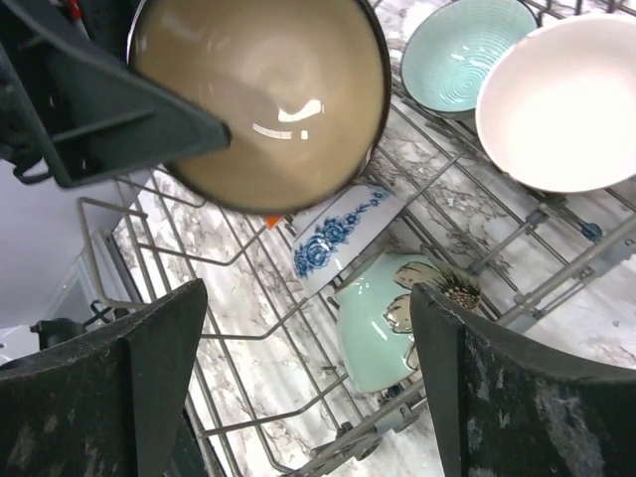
Which is closer: the blue-patterned bowl @ (342,234), the pale teal flowered bowl @ (383,328)?
pale teal flowered bowl
How far into the scene is the ribbed teal bowl @ (461,50), counting from the camera (centimeters)?
35.7
So how far away from us is point (416,177) in this picture (centimeters)?
41.2
Distance, point (103,100) to the white bowl @ (561,104) (centimeters)?
30.9
Check if the white bowl @ (561,104) is closer to camera than point (103,100).
No
Need to know the nearer one: point (604,221) or point (431,268).
point (431,268)
What's the camera's distance to point (550,141) (centimeters)?
30.0
Depth estimate for point (317,66), please. Use centimeters.
19.0
